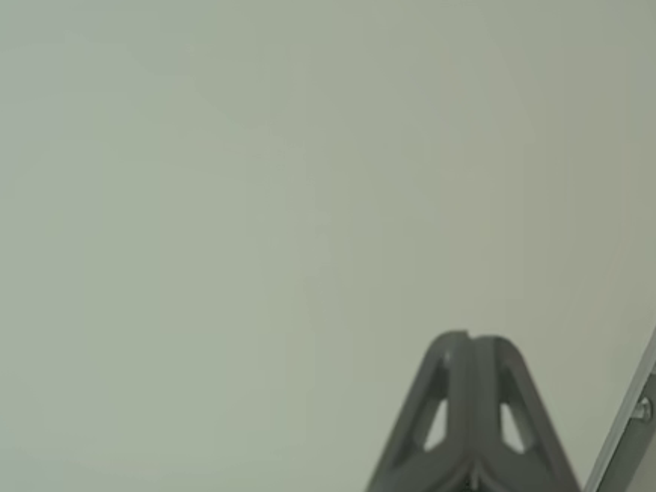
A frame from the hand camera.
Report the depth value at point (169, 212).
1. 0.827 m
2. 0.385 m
1.
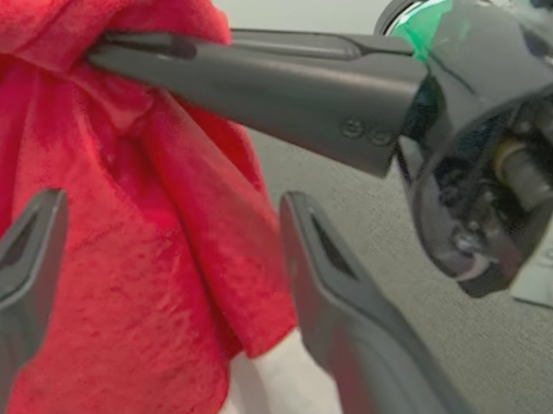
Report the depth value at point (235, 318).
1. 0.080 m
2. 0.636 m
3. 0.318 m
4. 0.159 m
4.
